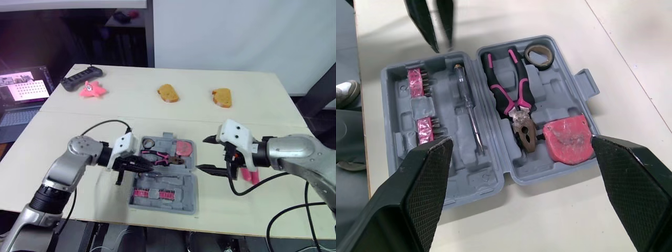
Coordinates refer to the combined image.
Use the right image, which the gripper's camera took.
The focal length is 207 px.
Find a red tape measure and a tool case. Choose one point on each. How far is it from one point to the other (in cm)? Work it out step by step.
Red tape measure: at (567, 138), depth ~ 24.4 cm
Tool case: at (489, 179), depth ~ 22.9 cm
Offset in the image plane ~ 10.2 cm
Depth offset = 24.4 - 22.9 = 1.5 cm
Distance = sqrt(offset in the image plane**2 + depth offset**2) = sqrt(10.2**2 + 1.5**2) = 10.3 cm
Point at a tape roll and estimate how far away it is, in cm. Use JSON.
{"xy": [539, 55], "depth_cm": 30.5}
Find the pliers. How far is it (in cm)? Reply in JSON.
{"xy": [510, 101], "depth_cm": 26.2}
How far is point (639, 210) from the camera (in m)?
0.07
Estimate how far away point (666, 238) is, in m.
0.06
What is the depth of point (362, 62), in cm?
29.8
